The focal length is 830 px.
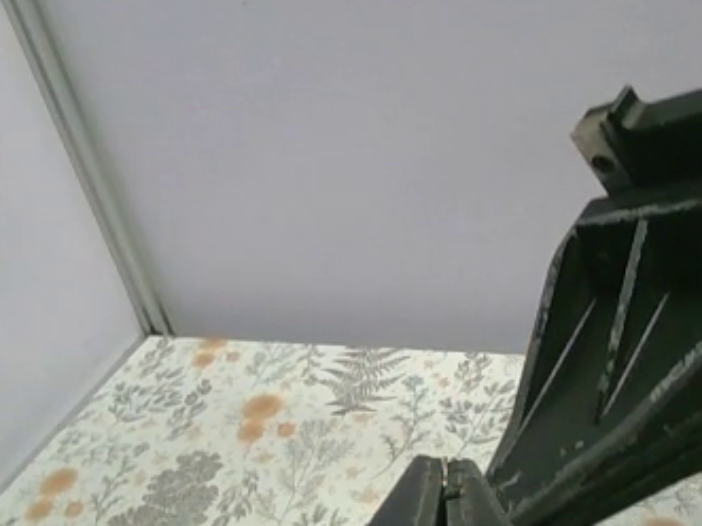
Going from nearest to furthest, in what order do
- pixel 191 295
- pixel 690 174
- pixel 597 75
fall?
pixel 690 174, pixel 597 75, pixel 191 295

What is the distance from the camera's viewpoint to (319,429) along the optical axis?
33.67 inches

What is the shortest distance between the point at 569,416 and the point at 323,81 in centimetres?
73.9

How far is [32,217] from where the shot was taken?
968 millimetres

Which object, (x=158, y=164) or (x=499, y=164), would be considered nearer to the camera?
(x=499, y=164)

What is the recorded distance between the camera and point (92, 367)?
3.414 feet

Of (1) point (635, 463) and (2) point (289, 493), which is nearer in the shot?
(1) point (635, 463)

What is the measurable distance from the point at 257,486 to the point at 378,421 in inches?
5.49

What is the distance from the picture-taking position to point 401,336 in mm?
1009

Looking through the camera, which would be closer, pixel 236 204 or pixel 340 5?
pixel 340 5

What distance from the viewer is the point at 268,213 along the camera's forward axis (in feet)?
3.237

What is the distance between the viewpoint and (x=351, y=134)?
0.895m

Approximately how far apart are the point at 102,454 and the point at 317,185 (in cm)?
37.1

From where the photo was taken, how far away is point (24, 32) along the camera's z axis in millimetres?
954

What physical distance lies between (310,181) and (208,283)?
0.733 ft

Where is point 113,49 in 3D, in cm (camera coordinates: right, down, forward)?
(-24.9, -22.3, 94.7)

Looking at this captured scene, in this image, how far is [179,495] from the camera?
0.812 meters

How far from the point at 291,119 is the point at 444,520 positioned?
817mm

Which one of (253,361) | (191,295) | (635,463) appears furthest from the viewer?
(191,295)

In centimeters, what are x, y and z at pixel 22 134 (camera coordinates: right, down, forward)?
(-35.0, -13.4, 95.6)

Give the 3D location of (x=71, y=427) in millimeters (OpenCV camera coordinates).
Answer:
(-313, 186, 953)

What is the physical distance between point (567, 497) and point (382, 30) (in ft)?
2.350

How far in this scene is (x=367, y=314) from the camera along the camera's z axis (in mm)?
1011
